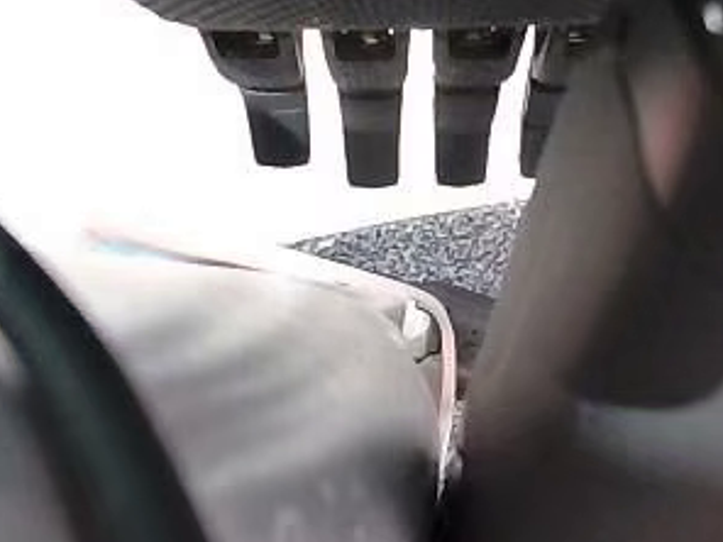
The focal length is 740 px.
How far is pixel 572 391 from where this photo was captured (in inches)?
3.23

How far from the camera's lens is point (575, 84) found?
0.255ft

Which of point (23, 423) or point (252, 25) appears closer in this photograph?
point (23, 423)

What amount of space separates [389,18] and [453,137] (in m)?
0.10

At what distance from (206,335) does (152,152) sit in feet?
1.70

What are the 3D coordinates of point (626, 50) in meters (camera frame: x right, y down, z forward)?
(0.025, -0.021, 0.066)

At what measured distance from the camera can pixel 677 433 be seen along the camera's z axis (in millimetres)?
75

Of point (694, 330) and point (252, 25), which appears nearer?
point (694, 330)

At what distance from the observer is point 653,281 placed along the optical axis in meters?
0.07

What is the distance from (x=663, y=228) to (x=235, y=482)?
4.7 centimetres

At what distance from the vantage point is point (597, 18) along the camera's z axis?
7.9 cm

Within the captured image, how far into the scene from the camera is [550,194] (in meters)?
0.08

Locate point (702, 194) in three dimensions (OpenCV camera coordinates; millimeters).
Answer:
(30, -7, 62)

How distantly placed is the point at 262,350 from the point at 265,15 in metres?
0.04

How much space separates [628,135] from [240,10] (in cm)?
4.8

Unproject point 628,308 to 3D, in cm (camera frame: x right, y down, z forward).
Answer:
(2.7, 0.4, 7.2)

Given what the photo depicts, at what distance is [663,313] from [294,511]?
0.138ft

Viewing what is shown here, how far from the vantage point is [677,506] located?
0.08 m

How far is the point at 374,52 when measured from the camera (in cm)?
15.8

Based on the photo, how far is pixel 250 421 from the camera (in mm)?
83
